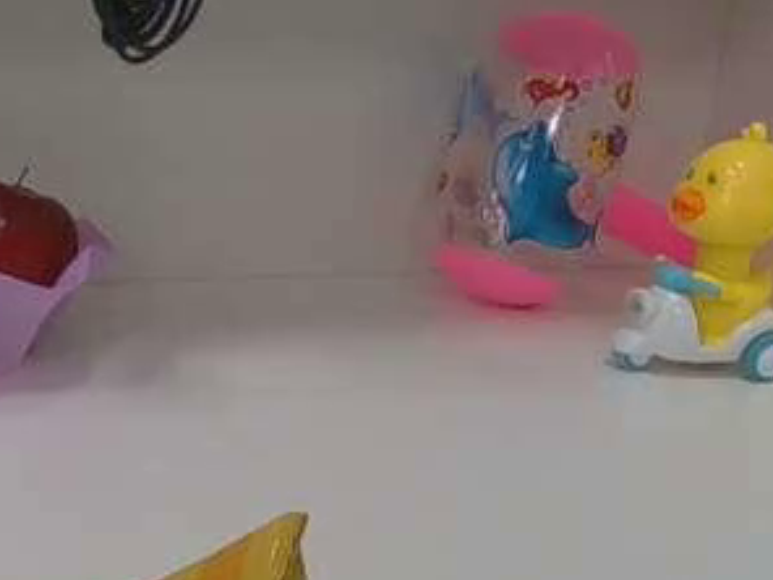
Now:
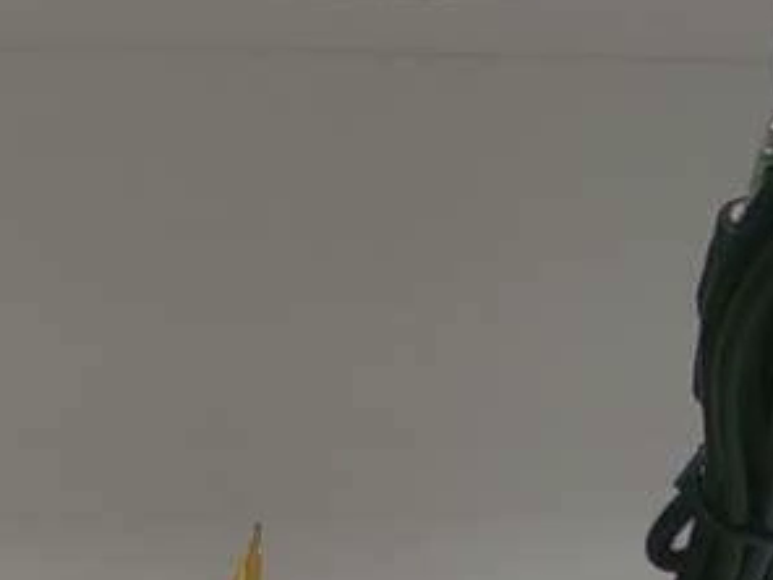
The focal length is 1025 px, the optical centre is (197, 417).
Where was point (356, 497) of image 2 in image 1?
[46, 20]
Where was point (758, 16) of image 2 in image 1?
out of view
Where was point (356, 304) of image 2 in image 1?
out of view
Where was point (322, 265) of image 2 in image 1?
out of view
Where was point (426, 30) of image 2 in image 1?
out of view
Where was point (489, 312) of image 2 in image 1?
out of view
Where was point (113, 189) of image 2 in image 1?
out of view
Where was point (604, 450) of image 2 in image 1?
out of view
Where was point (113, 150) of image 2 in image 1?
out of view
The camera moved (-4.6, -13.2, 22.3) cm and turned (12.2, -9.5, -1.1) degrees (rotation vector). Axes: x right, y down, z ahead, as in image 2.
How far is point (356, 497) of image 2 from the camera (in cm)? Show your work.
Same point in image 1: (46, 20)
Lens distortion: small
With the camera's turn undone = (46, 20) rotated by (-12.2, 9.5, 1.1) degrees = (226, 257)
Shift in y = 257 - 497 = -240 px
Pixels from centre = 257 - 417 = -160 px
Depth = (focal length * move down - pixels from centre * move ahead) / shift = (1025 * (-13.2) - (-160) * 22.3) / (-240) = (-13530 - (-3568)) / (-240) = -9962 / (-240) = 41.5 cm
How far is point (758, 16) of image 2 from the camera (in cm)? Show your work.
Same point in image 1: out of view, so can't triangulate
Depth ~ 30.1 cm
